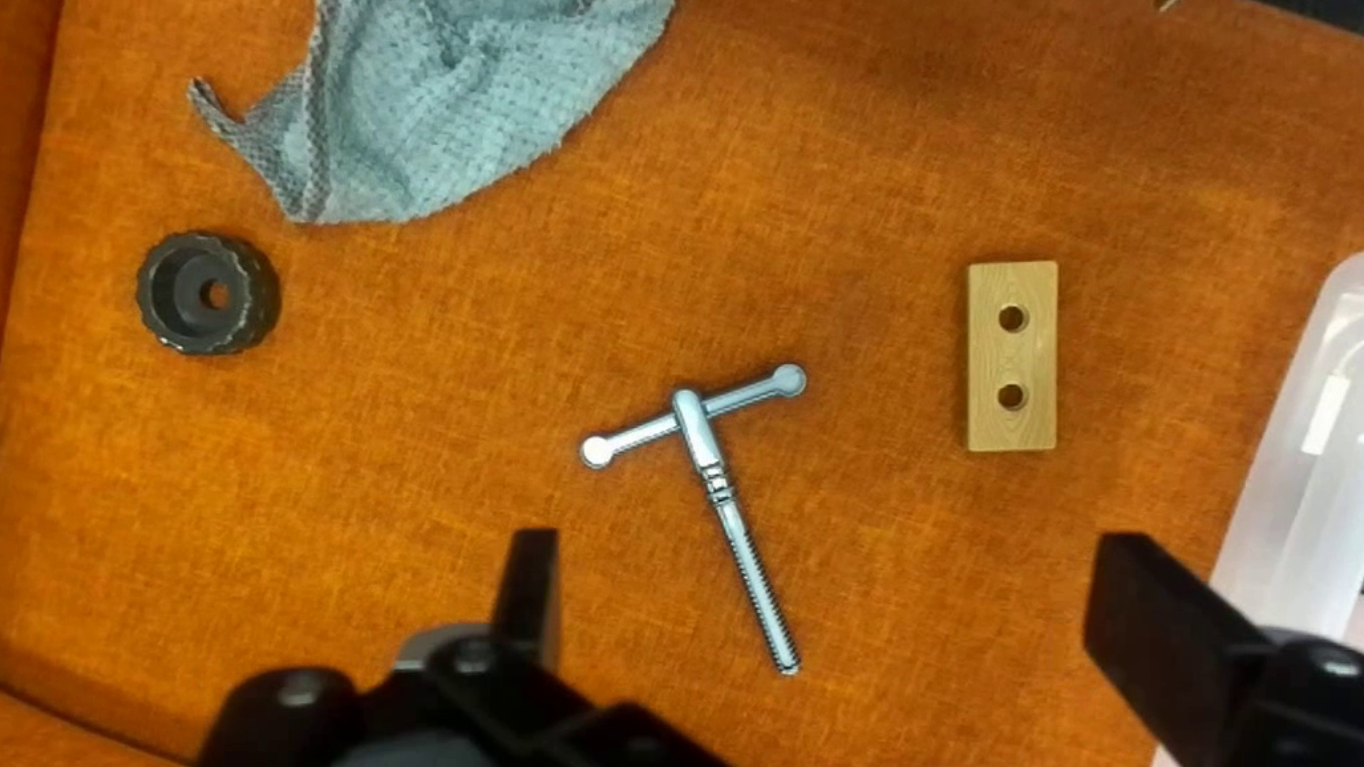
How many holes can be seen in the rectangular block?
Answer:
Two
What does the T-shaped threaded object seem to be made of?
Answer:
Shiny metal
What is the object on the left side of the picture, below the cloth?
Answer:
A dark round knob or wheel
Do you know how wide the wooden block seen at 1012,358 is? In inches, please. Just the number.
Answer:
1.6
